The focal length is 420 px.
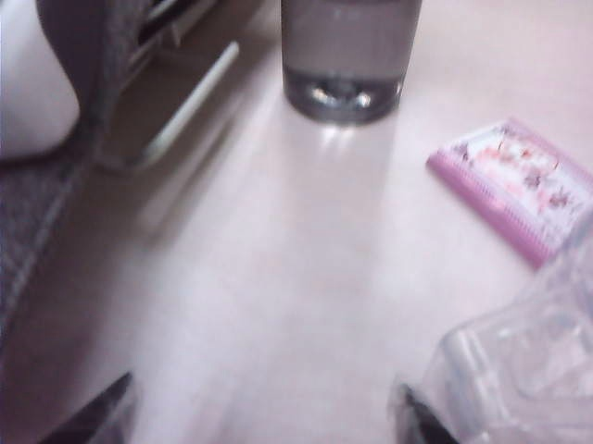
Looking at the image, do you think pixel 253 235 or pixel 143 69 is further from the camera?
pixel 143 69

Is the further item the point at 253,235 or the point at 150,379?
the point at 253,235

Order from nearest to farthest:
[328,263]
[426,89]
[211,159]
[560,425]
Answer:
[560,425], [328,263], [211,159], [426,89]

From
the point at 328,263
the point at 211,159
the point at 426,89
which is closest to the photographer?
the point at 328,263

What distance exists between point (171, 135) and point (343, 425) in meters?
0.13

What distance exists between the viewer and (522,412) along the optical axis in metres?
0.14

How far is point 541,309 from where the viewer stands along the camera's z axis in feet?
0.54

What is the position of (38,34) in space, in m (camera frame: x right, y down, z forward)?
(-0.067, -0.048, 0.106)

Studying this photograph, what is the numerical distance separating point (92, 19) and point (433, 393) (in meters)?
0.17

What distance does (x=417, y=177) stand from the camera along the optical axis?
0.21 metres

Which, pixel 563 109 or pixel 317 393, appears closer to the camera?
pixel 317 393

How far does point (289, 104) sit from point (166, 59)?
8.6 centimetres

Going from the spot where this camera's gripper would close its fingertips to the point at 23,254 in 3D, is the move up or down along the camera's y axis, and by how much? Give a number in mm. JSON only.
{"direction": "up", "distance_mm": 30}

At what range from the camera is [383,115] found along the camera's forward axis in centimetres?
23.8

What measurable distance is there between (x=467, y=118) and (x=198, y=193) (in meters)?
0.16

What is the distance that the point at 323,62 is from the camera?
21.3cm

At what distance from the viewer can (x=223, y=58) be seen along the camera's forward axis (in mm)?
211

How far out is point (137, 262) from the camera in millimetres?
182

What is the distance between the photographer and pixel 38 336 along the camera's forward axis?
0.16 metres

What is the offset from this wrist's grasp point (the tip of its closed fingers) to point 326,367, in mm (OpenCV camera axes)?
(17, 16, 61)

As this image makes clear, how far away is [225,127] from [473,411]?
180 mm

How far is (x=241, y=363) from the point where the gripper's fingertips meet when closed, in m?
0.07

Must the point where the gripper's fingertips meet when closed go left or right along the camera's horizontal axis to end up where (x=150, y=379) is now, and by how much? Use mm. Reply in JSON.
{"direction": "left", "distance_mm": 46}

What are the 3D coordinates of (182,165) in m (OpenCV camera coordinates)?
(-0.063, -0.030, 0.216)

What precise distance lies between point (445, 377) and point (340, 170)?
0.11 metres

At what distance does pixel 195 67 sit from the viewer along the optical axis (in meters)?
0.26

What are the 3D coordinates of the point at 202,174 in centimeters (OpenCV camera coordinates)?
(-5.2, -2.5, 21.3)
